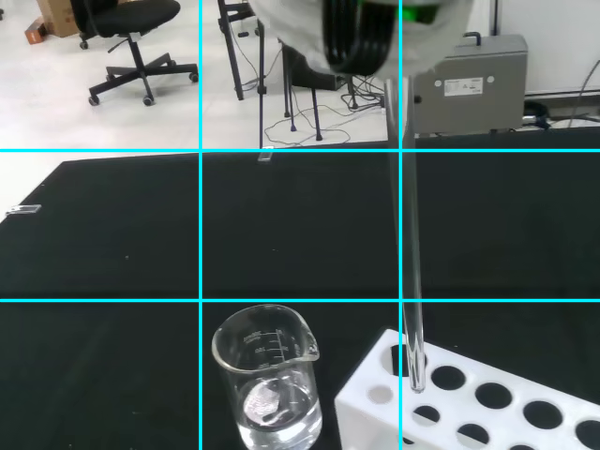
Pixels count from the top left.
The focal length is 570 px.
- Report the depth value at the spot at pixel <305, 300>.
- It's 0.58 meters away.
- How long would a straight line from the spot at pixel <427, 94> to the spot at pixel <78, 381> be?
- About 1.91 meters.
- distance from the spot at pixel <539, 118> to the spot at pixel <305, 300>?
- Around 2.18 meters, point to point.
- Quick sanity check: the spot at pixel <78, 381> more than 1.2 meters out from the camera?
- Nope.
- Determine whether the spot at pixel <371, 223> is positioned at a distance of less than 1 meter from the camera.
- Yep.
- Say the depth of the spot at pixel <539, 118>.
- Roughly 2.44 meters.
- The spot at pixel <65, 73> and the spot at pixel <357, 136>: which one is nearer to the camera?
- The spot at pixel <357, 136>, by the look of it.
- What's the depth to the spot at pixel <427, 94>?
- It's about 2.19 meters away.
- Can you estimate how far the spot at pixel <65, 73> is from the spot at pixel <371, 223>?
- My estimate is 3.89 meters.
